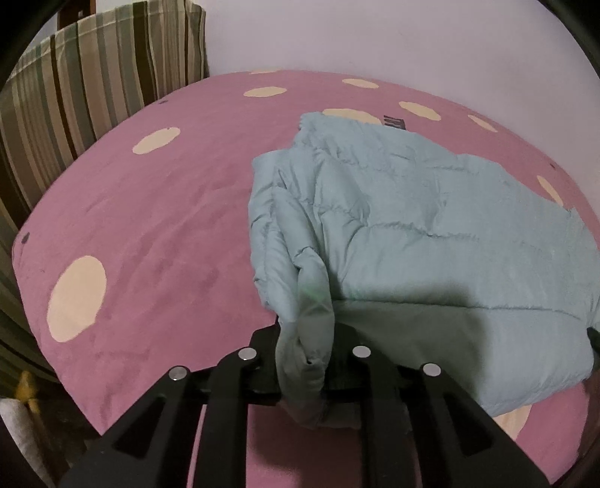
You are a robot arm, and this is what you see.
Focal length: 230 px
> How far is the surface at (190, 152) from me, looking through this camera?
Its depth is about 27 cm.
> Need depth of the surface at (379, 295) from the camera.
Roughly 12 cm.
> Report the depth value at the surface at (367, 261).
About 13 cm from the camera.
